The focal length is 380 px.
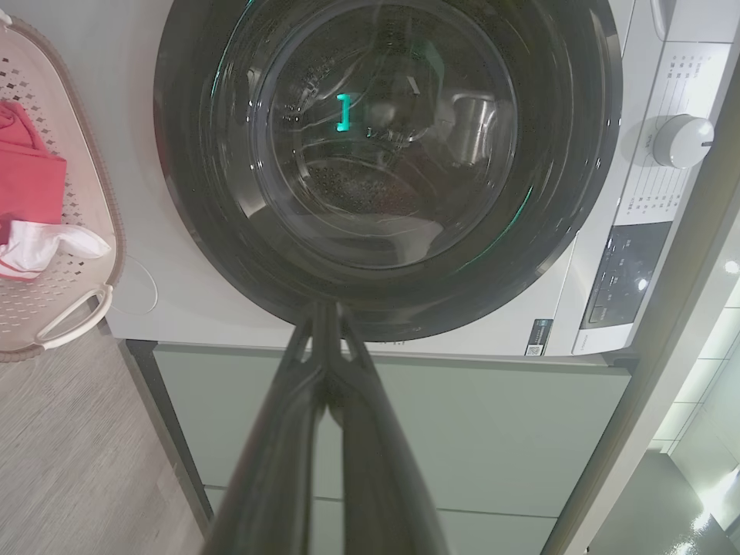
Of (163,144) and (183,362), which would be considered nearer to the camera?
(163,144)

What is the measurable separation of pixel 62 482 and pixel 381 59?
0.794 meters

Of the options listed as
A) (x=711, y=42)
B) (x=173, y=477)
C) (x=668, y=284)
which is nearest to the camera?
(x=711, y=42)

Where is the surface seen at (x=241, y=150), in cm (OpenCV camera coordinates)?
(-16.1, -16.0, 46.8)

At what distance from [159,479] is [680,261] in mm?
1102

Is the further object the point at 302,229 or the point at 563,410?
the point at 563,410

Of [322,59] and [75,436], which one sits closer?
[322,59]

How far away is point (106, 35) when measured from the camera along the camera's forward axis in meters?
0.416

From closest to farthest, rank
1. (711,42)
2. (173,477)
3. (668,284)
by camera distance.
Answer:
1. (711,42)
2. (668,284)
3. (173,477)

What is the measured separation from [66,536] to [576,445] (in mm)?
908

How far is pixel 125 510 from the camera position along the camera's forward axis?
0.703m

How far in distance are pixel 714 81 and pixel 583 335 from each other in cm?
34.6

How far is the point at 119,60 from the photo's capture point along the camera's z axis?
0.428 m

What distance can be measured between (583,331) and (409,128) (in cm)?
39.3

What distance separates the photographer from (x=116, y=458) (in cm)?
68.3

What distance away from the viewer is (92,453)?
0.618 meters

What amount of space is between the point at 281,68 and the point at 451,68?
0.197 meters

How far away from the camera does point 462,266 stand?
50.2 cm

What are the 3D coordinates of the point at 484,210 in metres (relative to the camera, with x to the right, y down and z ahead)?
(0.139, -0.083, 0.479)

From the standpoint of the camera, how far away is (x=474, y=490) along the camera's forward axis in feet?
2.602

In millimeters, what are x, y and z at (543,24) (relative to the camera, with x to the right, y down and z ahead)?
(167, -244, 378)

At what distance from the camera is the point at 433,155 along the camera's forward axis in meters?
0.477

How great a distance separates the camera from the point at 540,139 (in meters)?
0.428
